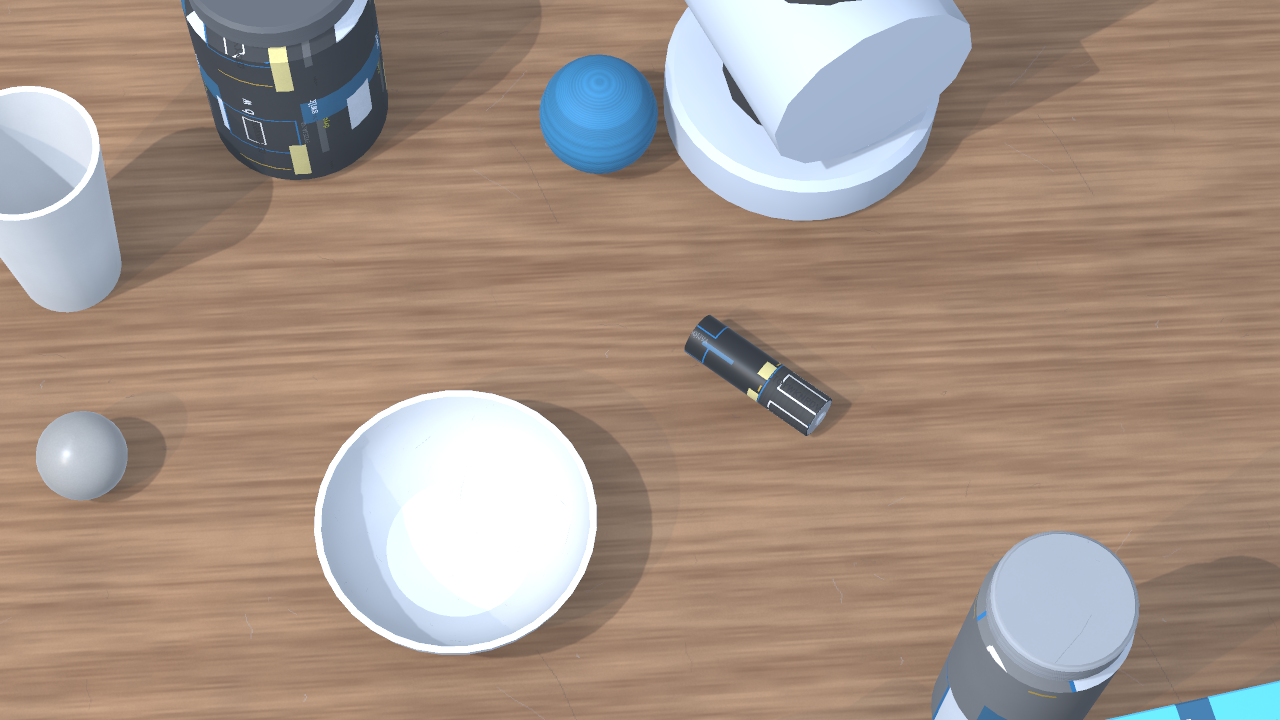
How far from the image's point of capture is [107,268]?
3.401 ft

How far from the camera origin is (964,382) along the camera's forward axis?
3.435ft

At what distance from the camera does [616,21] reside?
1129mm

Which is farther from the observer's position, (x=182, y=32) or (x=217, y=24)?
(x=182, y=32)

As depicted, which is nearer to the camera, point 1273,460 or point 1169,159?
point 1273,460

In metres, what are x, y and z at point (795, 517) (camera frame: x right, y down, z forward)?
(0.071, 0.071, 1.016)

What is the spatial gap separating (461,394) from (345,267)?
11.0cm

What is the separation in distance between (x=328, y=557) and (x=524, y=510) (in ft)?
0.310

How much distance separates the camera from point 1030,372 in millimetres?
1050

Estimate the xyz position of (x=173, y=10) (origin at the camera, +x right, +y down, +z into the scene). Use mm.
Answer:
(-235, -176, 1126)

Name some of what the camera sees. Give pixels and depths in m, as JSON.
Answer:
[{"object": "bowl", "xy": [455, 522], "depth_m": 1.006}, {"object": "cup", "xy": [38, 175], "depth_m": 1.030}]

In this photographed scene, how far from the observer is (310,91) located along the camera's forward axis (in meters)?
1.013

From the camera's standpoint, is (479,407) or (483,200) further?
(483,200)

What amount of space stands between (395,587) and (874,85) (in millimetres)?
309

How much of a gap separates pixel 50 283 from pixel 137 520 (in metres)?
0.115

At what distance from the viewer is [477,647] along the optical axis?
3.099 ft

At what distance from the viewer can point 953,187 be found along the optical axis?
109.2 centimetres

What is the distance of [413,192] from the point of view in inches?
42.68
